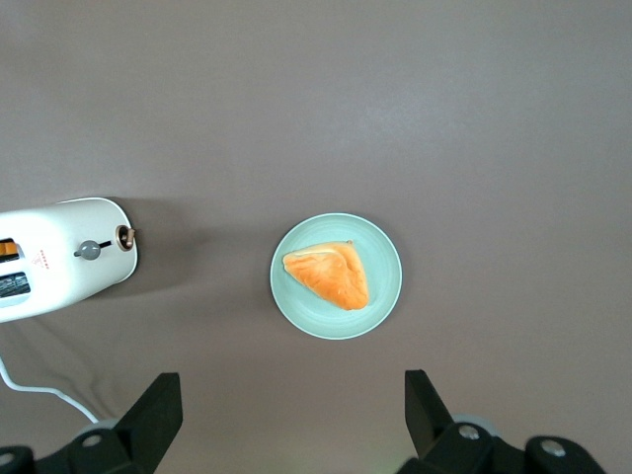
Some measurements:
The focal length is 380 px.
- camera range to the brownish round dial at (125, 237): 21.9 inches.
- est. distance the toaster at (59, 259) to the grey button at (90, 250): 1.3 inches.
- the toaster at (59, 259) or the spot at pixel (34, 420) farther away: The spot at pixel (34, 420).
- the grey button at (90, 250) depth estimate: 17.8 inches.
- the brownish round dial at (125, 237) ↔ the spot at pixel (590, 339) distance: 29.2 inches.
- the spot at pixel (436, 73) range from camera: 21.4 inches.
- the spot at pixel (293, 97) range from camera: 21.9 inches.
